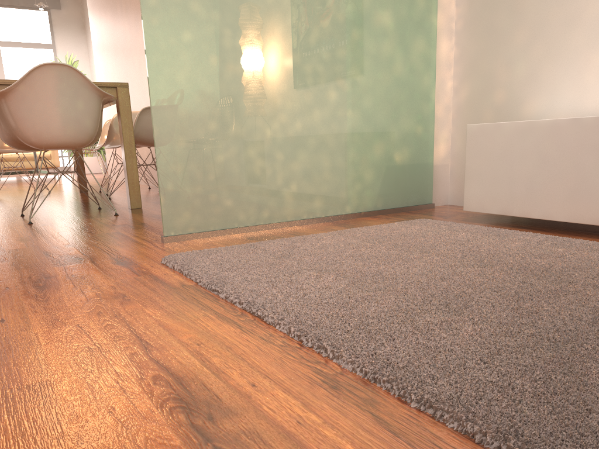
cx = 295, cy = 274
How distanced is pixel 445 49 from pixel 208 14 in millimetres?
1410

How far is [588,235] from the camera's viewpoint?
1998mm

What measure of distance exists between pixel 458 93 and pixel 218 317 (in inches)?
91.0

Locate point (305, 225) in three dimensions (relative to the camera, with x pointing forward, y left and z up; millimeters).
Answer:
(2513, -45, 240)

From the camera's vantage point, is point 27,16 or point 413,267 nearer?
point 413,267

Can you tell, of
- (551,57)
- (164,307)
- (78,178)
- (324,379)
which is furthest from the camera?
(78,178)

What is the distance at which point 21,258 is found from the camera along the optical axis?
6.50 ft

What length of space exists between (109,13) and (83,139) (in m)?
3.84

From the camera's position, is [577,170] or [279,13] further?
[279,13]

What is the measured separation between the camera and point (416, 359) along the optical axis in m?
0.88

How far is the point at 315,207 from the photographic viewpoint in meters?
2.54

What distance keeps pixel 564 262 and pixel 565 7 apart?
1490 millimetres

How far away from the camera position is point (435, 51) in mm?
2756

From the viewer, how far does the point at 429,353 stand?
0.89 m

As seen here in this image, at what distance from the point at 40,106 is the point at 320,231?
178cm

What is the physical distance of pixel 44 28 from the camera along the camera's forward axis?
10.1 metres

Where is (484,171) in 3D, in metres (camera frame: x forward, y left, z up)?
(2.30, -0.84, 0.46)

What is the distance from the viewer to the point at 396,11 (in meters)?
2.58

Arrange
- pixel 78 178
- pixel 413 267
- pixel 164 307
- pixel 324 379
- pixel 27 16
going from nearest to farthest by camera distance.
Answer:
pixel 324 379 < pixel 164 307 < pixel 413 267 < pixel 78 178 < pixel 27 16

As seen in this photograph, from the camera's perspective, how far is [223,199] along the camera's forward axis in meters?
2.28

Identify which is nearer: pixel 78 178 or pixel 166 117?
pixel 166 117

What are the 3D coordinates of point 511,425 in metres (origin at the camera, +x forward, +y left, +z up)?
(0.67, -0.28, -0.20)

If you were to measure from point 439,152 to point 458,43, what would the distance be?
0.59 metres
